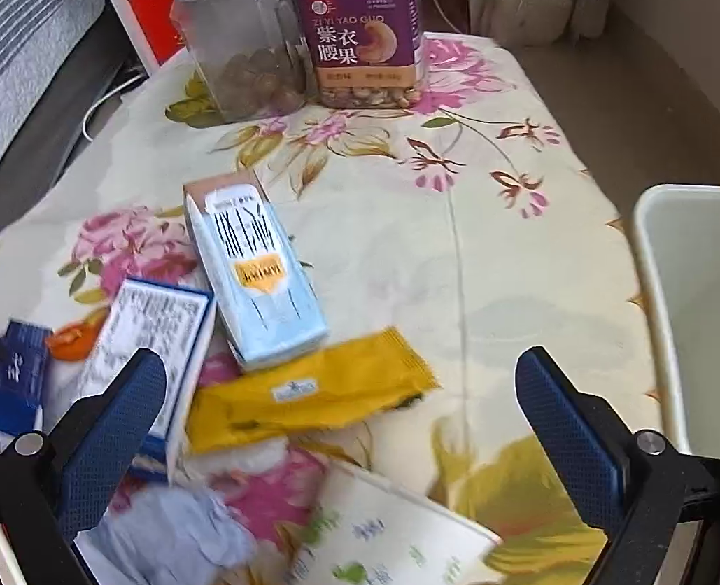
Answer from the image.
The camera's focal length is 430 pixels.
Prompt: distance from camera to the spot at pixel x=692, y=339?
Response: 0.416 meters

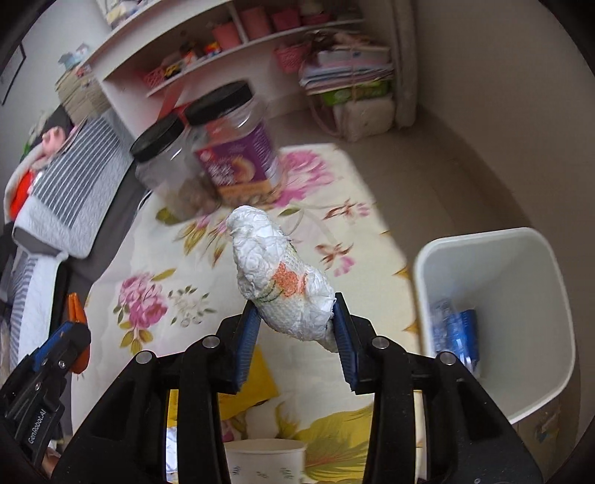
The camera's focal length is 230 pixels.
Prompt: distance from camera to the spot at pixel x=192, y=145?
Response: 0.252 meters

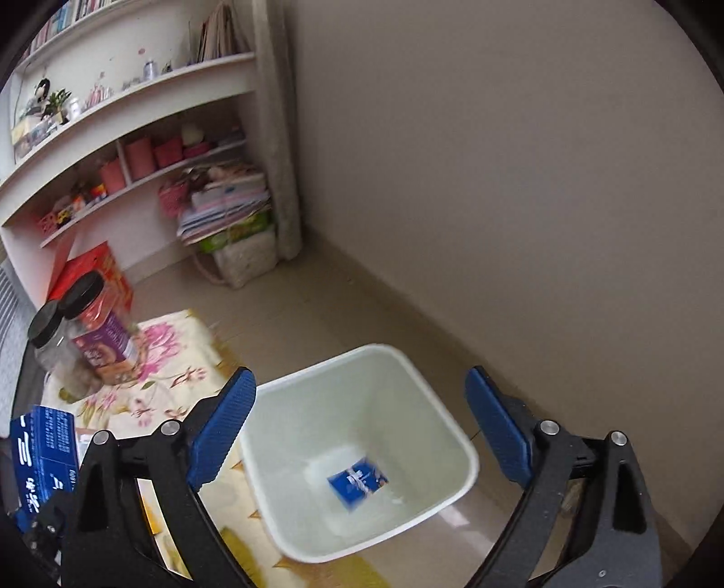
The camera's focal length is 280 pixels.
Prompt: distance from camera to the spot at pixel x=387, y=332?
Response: 0.732 meters

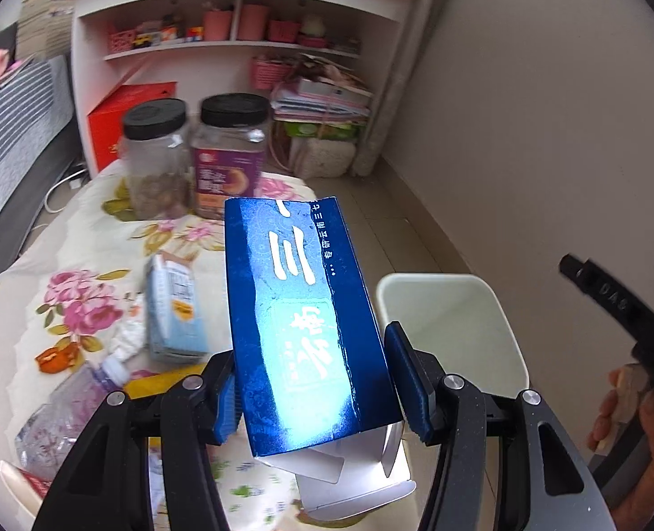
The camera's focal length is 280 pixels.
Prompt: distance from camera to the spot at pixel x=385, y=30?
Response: 0.656 meters

